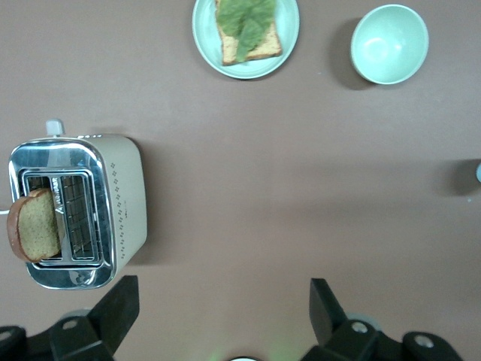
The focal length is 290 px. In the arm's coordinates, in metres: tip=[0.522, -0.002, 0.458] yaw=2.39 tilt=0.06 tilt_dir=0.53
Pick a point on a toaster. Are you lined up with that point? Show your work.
Toaster: pixel (92, 173)
Where the gripper would land: (242, 181)
Offset right in the picture ≈ -0.223 m
Offset up in the picture ≈ 0.042 m
Picture right, in the arm's axes = (cos(yaw), sin(yaw)) = (cos(2.39), sin(2.39)) = (-0.731, 0.683)
Picture up, in the arm's axes = (-sin(yaw), cos(yaw)) = (-0.683, -0.731)
Move = offset right · picture right + offset up · picture up = -0.223 · (-0.731, 0.683) + 0.042 · (-0.683, -0.731) = (0.134, -0.183) m
Target = tip + move = (0.522, -0.002) + (0.134, -0.183) = (0.656, -0.185) m
Length of the move = √(0.134² + (-0.183)²) = 0.227 m
Lined up (within 0.02 m)? 0.227 ≥ 0.02, so no
